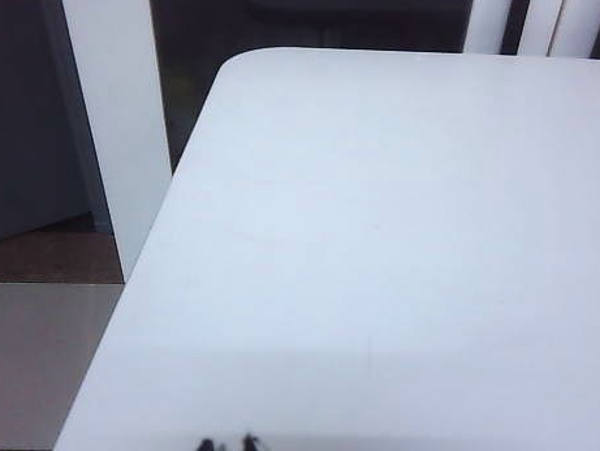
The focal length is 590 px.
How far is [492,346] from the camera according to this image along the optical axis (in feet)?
0.746

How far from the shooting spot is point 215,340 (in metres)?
0.225

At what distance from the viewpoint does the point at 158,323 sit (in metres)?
0.231

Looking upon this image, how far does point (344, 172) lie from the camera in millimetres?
321

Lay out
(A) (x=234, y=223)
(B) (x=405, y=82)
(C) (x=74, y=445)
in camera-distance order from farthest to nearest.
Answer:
(B) (x=405, y=82) > (A) (x=234, y=223) > (C) (x=74, y=445)

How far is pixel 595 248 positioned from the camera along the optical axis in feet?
0.901

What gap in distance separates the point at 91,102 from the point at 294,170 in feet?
0.959

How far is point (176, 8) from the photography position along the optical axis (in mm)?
485

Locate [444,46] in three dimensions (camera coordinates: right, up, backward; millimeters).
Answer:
(120, 149, -496)

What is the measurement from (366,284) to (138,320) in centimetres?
9.5

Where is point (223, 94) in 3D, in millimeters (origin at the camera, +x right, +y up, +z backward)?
(-51, 87, -392)

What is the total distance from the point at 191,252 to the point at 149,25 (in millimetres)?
296

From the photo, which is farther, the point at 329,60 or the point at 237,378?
the point at 329,60

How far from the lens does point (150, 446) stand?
190 millimetres

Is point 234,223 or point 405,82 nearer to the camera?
point 234,223

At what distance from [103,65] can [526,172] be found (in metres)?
0.364

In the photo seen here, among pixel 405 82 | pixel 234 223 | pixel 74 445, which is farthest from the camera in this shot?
pixel 405 82

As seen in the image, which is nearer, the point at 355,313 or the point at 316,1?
the point at 355,313

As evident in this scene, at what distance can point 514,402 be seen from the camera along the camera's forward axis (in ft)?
0.681

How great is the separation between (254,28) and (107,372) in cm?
35.8

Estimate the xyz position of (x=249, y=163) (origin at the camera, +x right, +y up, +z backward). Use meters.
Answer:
(-0.028, 0.034, -0.326)

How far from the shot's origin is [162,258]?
261 millimetres

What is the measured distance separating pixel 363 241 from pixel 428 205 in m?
0.046
